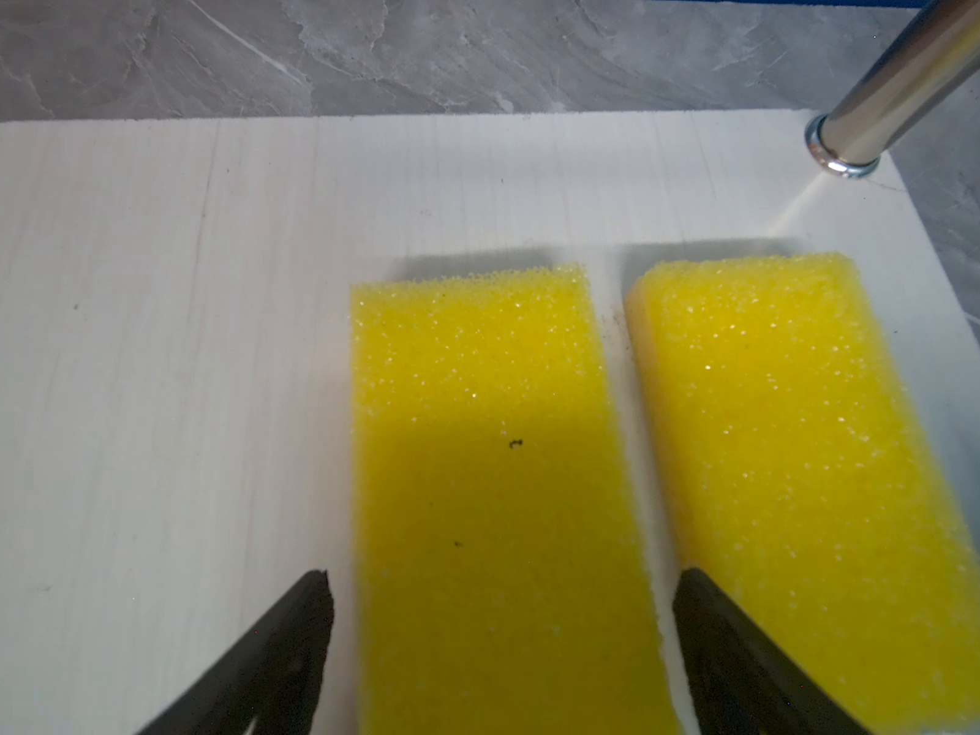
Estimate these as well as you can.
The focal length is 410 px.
In the wrist camera's image, what's the vertical gap between the yellow sponge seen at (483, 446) and the gripper's pointing direction?
(A) down: 2.3 cm
(B) up: 2.3 cm
=> B
How far does the hand have to reach forward to get level with the yellow sponge?
=> 2.0 cm
To get my fingers lined up with the yellow sponge, which way and how far do I move sideways?
=> left: 0.5 cm
